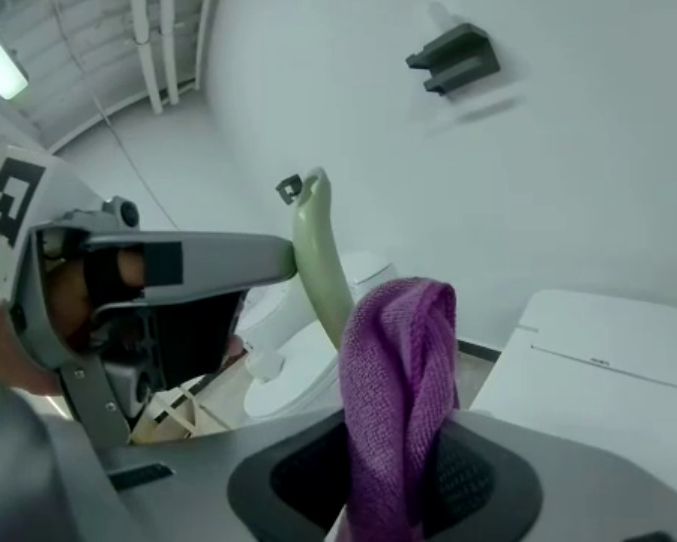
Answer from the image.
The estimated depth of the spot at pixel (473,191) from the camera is five hundred five millimetres.
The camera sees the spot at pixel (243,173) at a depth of two thousand thirty millimetres.
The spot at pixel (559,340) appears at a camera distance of two hundred seventy millimetres.
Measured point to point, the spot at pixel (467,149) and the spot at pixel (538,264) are three hundred forty-two millimetres apart.
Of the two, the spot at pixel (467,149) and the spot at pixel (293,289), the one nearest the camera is the spot at pixel (467,149).
